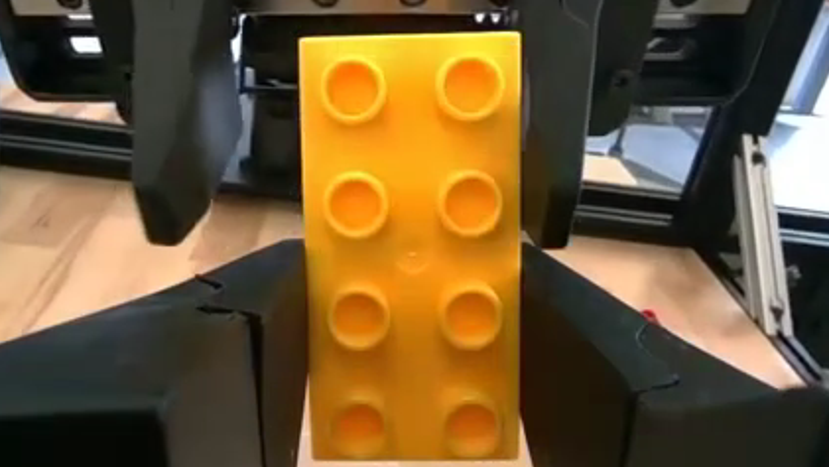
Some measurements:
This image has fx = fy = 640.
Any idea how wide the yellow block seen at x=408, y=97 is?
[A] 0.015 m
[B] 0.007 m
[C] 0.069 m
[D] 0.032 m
[D]

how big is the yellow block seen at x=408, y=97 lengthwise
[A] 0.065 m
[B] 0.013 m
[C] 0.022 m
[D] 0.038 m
[A]

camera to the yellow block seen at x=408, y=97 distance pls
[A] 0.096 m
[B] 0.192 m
[A]

